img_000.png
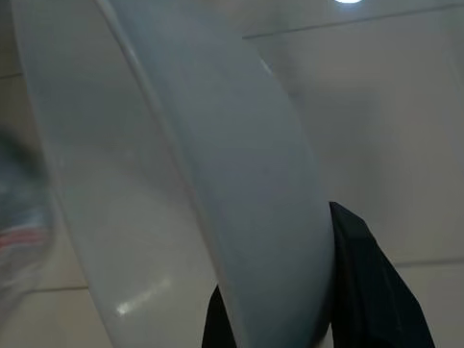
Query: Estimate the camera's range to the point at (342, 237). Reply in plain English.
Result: Approximately 8.0 cm.
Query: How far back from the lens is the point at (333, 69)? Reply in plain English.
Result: 87.9 cm.
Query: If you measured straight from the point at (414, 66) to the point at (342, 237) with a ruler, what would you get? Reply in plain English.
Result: About 89.1 cm apart.
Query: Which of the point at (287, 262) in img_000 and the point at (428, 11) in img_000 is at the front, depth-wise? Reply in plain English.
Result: The point at (287, 262) in img_000, by the look of it.
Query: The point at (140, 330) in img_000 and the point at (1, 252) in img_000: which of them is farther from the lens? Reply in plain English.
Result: The point at (1, 252) in img_000 is the farther one.
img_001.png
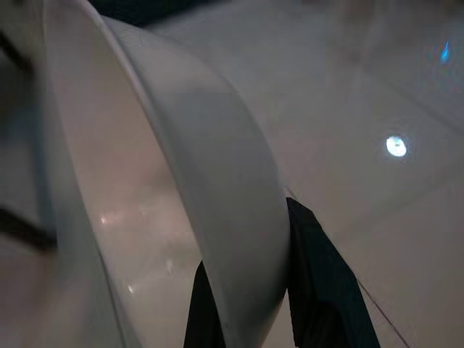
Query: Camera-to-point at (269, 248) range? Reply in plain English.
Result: That's 6.9 cm.
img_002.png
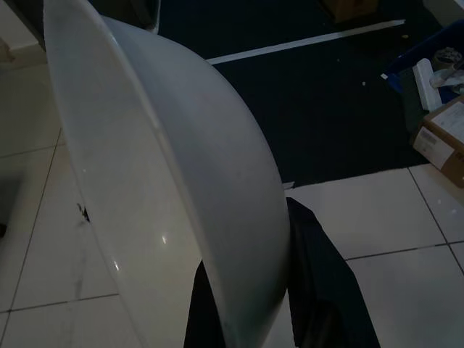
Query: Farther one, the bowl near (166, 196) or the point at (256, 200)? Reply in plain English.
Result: Probably the bowl near (166, 196).
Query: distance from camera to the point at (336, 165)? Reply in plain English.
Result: I'd say 87.7 cm.
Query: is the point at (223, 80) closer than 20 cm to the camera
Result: Yes
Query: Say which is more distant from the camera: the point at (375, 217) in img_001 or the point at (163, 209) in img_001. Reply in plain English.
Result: The point at (375, 217) in img_001.
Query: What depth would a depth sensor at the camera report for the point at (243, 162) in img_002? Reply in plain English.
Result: Around 7.0 cm.
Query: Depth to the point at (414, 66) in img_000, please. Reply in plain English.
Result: Its depth is about 84.4 cm.
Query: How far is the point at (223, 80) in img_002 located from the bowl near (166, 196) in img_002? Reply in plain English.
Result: Somewhere around 11.8 cm.
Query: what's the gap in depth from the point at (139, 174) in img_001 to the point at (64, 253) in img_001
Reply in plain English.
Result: The point at (64, 253) in img_001 is 70.7 cm farther back.
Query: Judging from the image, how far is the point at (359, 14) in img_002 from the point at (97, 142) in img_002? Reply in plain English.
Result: Roughly 135.9 cm in a straight line.
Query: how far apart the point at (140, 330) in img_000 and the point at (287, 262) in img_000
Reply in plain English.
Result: Just about 15.0 cm.
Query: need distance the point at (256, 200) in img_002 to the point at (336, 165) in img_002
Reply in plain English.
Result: Roughly 86.4 cm.
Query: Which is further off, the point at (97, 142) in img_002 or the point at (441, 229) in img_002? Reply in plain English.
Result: My answer is the point at (441, 229) in img_002.
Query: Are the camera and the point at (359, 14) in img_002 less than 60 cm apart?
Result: No
